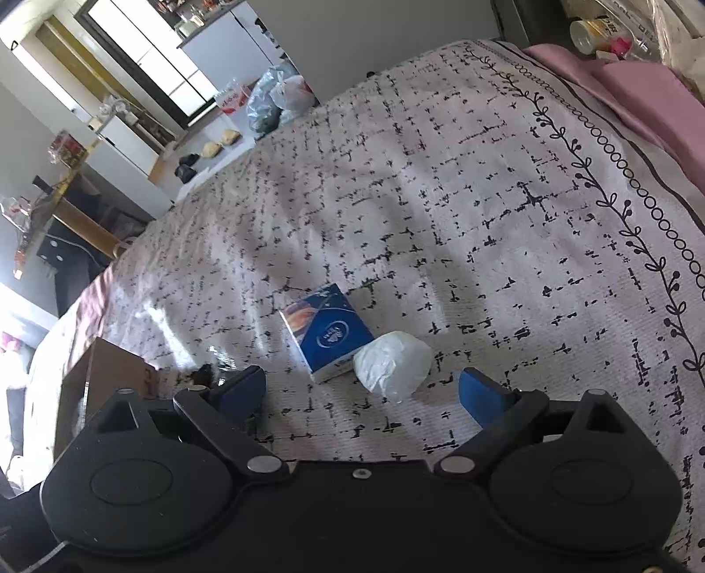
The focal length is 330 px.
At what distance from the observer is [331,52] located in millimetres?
1083

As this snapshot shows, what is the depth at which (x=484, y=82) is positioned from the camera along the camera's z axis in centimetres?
29.9

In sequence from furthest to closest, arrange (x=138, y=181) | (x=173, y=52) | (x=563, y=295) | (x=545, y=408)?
1. (x=173, y=52)
2. (x=138, y=181)
3. (x=563, y=295)
4. (x=545, y=408)

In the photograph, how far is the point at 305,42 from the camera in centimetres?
102.9

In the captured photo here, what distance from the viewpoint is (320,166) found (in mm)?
382

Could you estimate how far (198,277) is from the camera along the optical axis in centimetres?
39.4

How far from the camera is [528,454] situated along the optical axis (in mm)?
55

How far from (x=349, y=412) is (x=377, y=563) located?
18.0 cm

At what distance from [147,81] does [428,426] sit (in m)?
3.417

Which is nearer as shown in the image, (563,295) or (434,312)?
(563,295)

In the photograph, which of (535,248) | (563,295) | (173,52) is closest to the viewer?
(563,295)

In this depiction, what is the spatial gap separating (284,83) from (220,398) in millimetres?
1479

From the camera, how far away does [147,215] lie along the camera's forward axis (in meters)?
1.506

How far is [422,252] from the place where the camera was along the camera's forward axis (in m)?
0.256

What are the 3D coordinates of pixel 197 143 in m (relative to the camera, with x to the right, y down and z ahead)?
(-1.295, -1.156, 2.172)

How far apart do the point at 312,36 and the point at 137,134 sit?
2.192 metres

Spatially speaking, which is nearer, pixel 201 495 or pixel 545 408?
pixel 201 495

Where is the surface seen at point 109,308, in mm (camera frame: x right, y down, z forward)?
(-540, 38, 548)

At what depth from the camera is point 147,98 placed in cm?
218.1

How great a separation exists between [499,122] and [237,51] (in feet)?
8.048

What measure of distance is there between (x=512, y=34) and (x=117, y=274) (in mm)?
1617

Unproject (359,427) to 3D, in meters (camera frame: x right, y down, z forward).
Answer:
(-0.002, 0.089, 0.201)

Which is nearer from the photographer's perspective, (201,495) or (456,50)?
(201,495)
